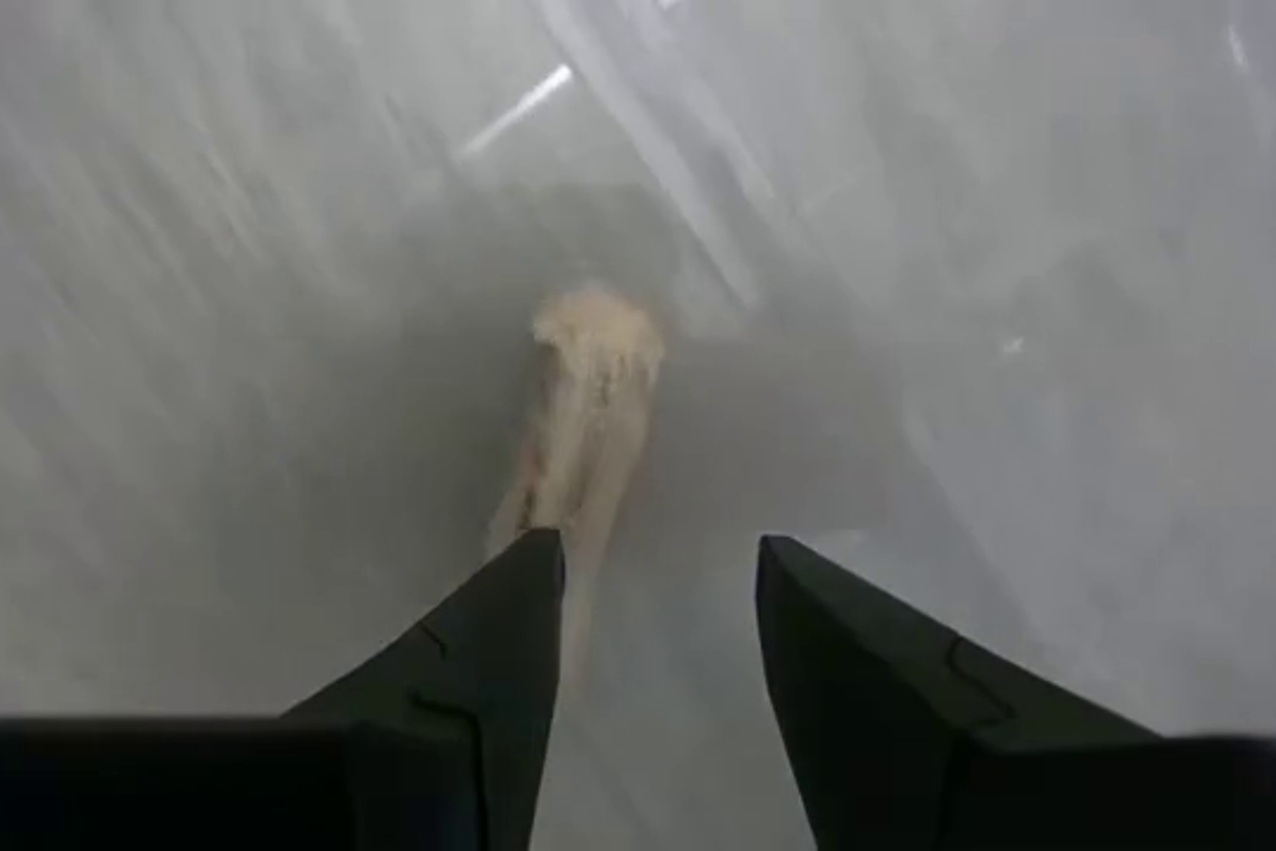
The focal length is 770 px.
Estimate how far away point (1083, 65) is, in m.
0.12
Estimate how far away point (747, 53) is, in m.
0.12
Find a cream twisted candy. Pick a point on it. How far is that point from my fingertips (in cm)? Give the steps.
Where the fingertips would meet: pixel (669, 560), depth ≈ 10.9 cm
Cream twisted candy: pixel (589, 414), depth ≈ 12.4 cm
Ahead = object depth - fingertip depth = 12.4 - 10.9 = 1.5 cm
Right of the fingertips ≈ -1.1 cm
Down from the fingertips ≈ -2.1 cm
Straight-line distance = √(ahead² + right² + down²) = √(1.5² + (-1.1)² + (-2.1)²) = 2.8 cm
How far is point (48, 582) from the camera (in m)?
0.14
